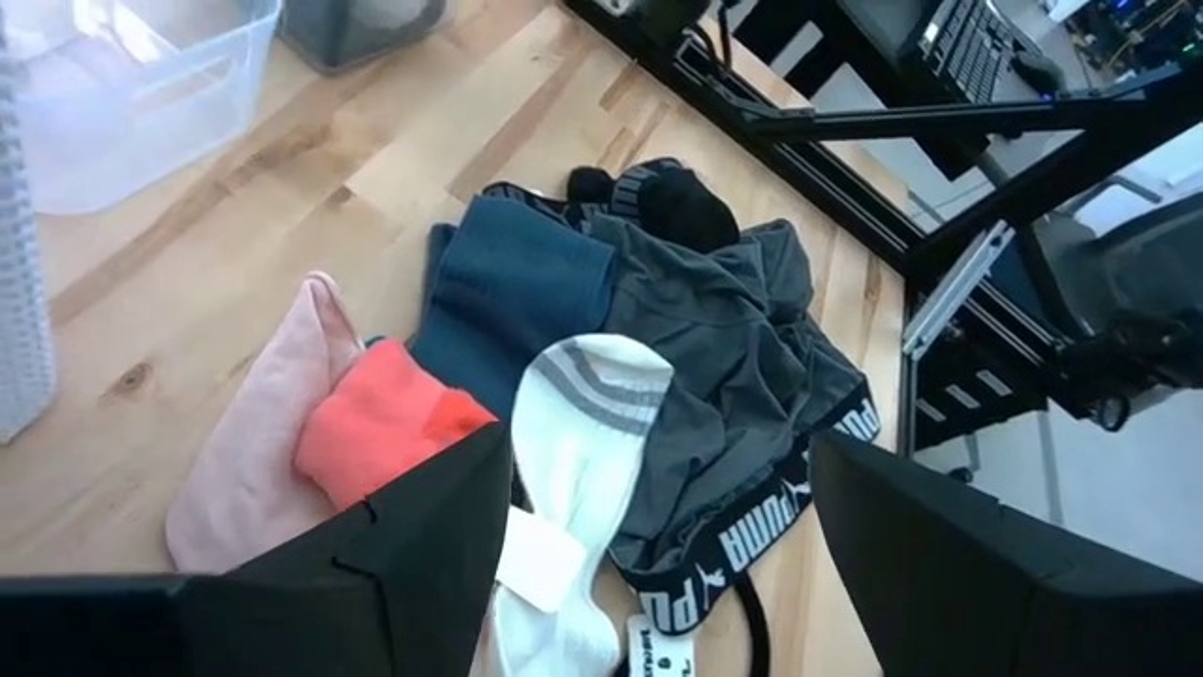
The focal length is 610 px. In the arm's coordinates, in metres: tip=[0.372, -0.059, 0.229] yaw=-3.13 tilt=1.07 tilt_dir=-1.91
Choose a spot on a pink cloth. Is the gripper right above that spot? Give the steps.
Pink cloth: pixel (254, 452)
Where the gripper would land: (356, 643)
Error right in the picture ≈ -0.064 m
Error up in the picture ≈ 0.066 m
Picture right, in the arm's axes = (cos(yaw), sin(yaw)) = (cos(-3.13), sin(-3.13)) = (-1.000, -0.012)
Picture up, in the arm's axes = (-sin(yaw), cos(yaw)) = (0.012, -1.000)
Move = error right × picture right + error up × picture up = -0.064 × (-1.000, -0.012) + 0.066 × (0.012, -1.000) = (0.065, -0.065) m
Target = tip + move = (0.372, -0.059) + (0.065, -0.065) = (0.437, -0.124) m
Length of the move = √(0.065² + (-0.065)²) = 0.092 m
Lined up (within 0.02 m)? 0.092 ≥ 0.02, so no
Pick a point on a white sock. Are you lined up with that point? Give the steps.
White sock: pixel (574, 442)
Where the gripper would land: (356, 643)
Error right in the picture ≈ 0.082 m
Error up in the picture ≈ 0.103 m
Picture right, in the arm's axes = (cos(yaw), sin(yaw)) = (cos(-3.13), sin(-3.13)) = (-1.000, -0.012)
Picture up, in the arm's axes = (-sin(yaw), cos(yaw)) = (0.012, -1.000)
Move = error right × picture right + error up × picture up = 0.082 × (-1.000, -0.012) + 0.103 × (0.012, -1.000) = (-0.081, -0.104) m
Target = tip + move = (0.372, -0.059) + (-0.081, -0.104) = (0.291, -0.163) m
Length of the move = √((-0.081)² + (-0.104)²) = 0.132 m
Lined up (within 0.02 m)? 0.132 ≥ 0.02, so no
